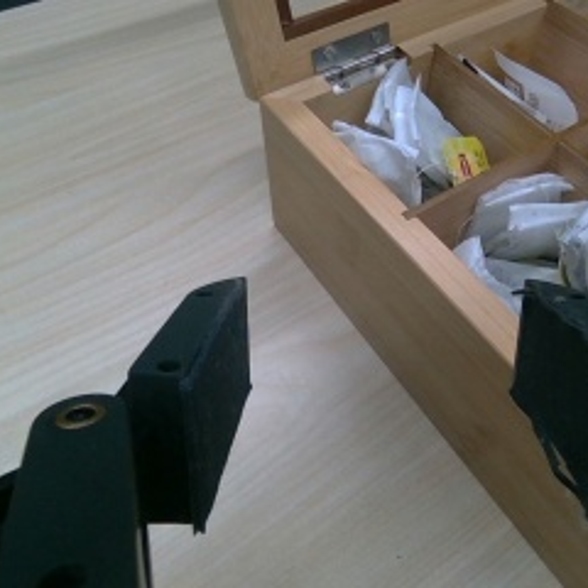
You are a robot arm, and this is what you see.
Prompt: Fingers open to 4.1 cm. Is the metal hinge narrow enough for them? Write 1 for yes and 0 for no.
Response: 1

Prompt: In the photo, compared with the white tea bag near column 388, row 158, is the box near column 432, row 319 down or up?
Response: down

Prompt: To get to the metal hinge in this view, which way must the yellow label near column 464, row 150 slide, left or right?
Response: left

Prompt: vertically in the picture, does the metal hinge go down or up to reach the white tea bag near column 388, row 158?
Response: down

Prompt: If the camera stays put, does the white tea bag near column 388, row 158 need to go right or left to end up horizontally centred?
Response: left

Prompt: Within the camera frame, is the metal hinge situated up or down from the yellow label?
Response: up

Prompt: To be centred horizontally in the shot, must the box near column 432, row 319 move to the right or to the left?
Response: left

